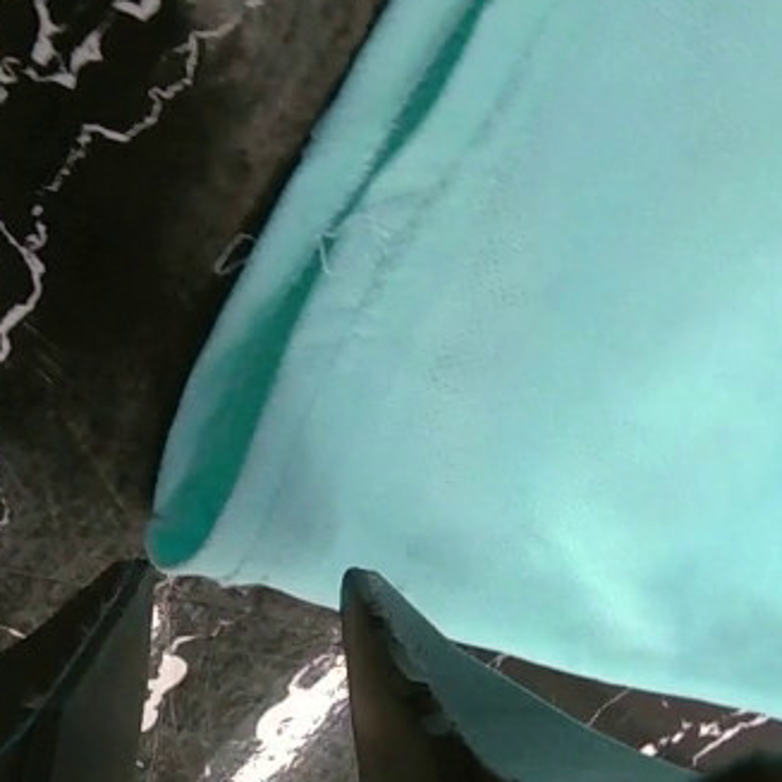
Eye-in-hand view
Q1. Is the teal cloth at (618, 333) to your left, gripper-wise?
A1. No

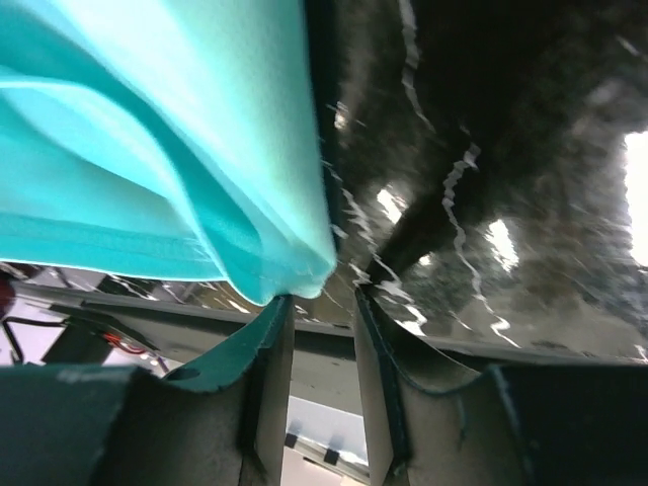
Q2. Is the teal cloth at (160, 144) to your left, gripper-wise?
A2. Yes

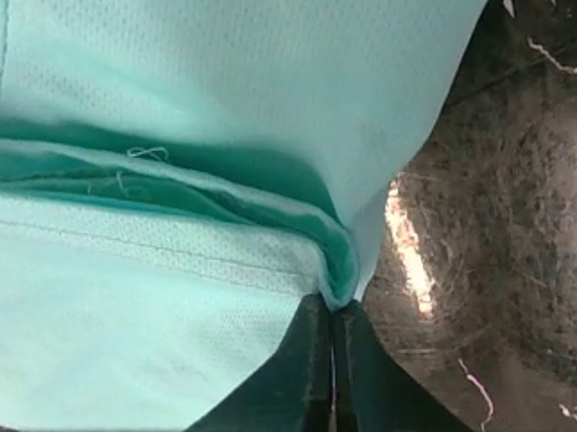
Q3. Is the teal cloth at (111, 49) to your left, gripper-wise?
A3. Yes

